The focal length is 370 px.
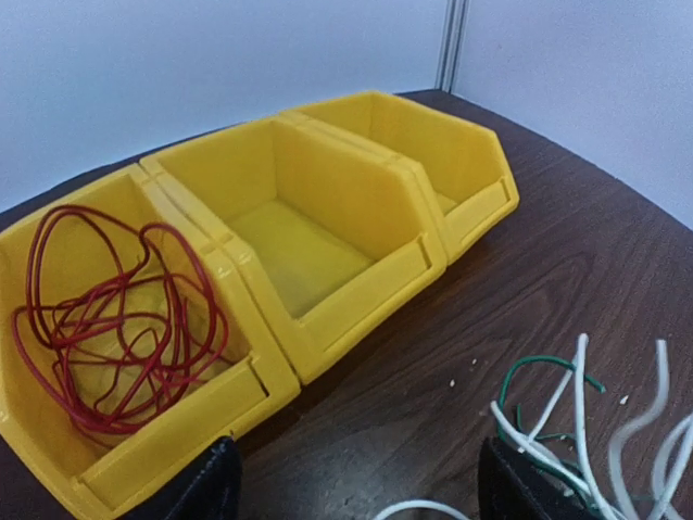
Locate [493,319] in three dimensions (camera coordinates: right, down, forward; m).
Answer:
(0.100, 0.040, 0.231)

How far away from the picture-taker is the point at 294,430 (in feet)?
0.566

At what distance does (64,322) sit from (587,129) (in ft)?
2.270

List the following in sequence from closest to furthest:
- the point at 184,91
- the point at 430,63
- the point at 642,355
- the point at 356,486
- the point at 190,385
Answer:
the point at 356,486 → the point at 190,385 → the point at 642,355 → the point at 184,91 → the point at 430,63

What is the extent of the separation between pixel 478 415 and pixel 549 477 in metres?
0.055

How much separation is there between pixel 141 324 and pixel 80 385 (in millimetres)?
58

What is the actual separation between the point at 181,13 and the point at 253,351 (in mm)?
436

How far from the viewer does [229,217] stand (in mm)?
294

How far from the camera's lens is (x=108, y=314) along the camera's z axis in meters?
0.213

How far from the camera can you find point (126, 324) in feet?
0.688

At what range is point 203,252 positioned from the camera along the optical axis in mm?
155

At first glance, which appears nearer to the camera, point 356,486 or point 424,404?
point 356,486

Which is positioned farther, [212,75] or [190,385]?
[212,75]

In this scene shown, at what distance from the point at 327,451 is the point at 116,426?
0.369ft

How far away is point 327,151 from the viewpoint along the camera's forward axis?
0.810ft

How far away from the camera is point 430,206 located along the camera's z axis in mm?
219

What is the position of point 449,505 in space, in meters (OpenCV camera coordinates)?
(0.049, 0.118, 0.143)

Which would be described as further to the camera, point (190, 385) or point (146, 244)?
point (146, 244)

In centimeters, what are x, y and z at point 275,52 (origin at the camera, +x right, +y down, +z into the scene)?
(-10.3, -29.8, 46.2)

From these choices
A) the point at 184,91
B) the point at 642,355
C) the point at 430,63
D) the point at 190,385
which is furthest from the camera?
the point at 430,63

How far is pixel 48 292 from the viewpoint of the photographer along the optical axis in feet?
0.615

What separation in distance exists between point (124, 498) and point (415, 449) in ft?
0.456

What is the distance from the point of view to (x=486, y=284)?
25.6 cm
